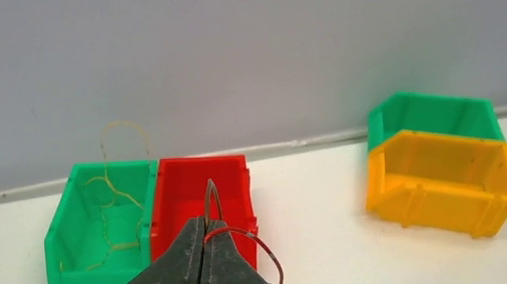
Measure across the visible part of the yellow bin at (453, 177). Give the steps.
Real span ≈ 13.2 cm
Edge pixels: (443, 228), (454, 136)
Apparent span = √((454 − 443)² + (228 − 136)²) = 93 px
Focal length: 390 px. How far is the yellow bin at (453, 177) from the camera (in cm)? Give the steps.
Depth = focal length × real span ÷ apparent span = 390 × 13.2 ÷ 93 = 55.4 cm
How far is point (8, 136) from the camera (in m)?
0.590
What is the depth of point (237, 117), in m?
0.655
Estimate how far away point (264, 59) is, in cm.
59.5
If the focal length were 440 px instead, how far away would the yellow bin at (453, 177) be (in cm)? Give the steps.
Depth = focal length × real span ÷ apparent span = 440 × 13.2 ÷ 93 = 62.5 cm
